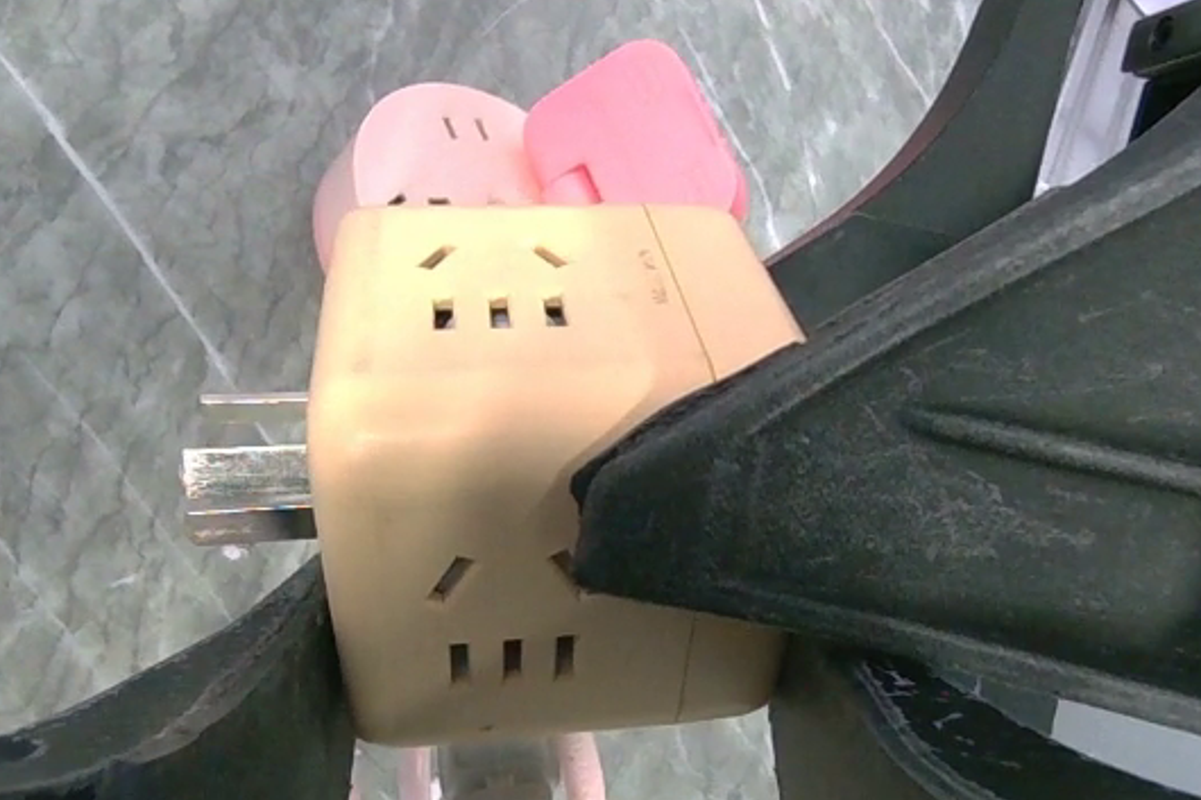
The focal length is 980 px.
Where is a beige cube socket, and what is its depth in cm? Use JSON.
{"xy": [526, 325], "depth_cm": 10.7}
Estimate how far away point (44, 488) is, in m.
0.26
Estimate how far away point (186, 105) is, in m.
0.30
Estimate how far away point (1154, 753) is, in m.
0.48
